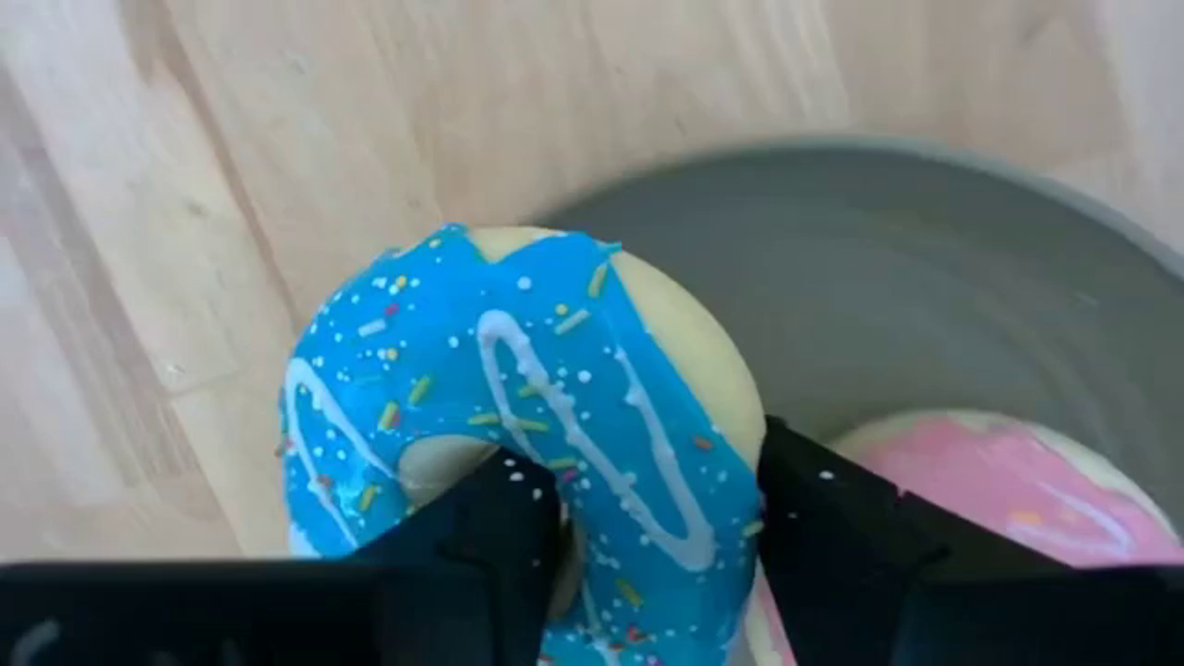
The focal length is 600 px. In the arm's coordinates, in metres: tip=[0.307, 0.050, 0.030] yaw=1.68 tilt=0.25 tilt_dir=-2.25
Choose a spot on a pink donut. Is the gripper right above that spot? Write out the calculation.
Pink donut: at (1009, 483)
Where the gripper would land: (651, 436)
Error right in the picture ≈ 0.065 m
Error up in the picture ≈ -0.008 m
Picture right, in the arm's axes = (cos(yaw), sin(yaw)) = (cos(1.68), sin(1.68)) = (-0.109, 0.994)
Picture up, in the arm's axes = (-sin(yaw), cos(yaw)) = (-0.994, -0.109)
Move = error right × picture right + error up × picture up = 0.065 × (-0.109, 0.994) + (-0.008) × (-0.994, -0.109) = (0.001, 0.065) m
Target = tip + move = (0.307, 0.050) + (0.001, 0.065) = (0.308, 0.115) m
Distance to move = √(0.001² + 0.065²) = 0.065 m
Lined up (within 0.02 m)? 0.065 ≥ 0.02, so no
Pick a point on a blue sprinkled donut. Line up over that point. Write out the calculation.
Blue sprinkled donut: at (520, 372)
Where the gripper would land: (651, 436)
Error right in the picture ≈ -0.014 m
Error up in the picture ≈ 0.020 m
Picture right, in the arm's axes = (cos(yaw), sin(yaw)) = (cos(1.68), sin(1.68)) = (-0.109, 0.994)
Picture up, in the arm's axes = (-sin(yaw), cos(yaw)) = (-0.994, -0.109)
Move = error right × picture right + error up × picture up = -0.014 × (-0.109, 0.994) + 0.020 × (-0.994, -0.109) = (-0.018, -0.016) m
Target = tip + move = (0.307, 0.050) + (-0.018, -0.016) = (0.289, 0.034) m
Distance to move = √((-0.018)² + (-0.016)²) = 0.024 m
Lined up before the move (within 0.02 m)? 0.024 ≥ 0.02, so no
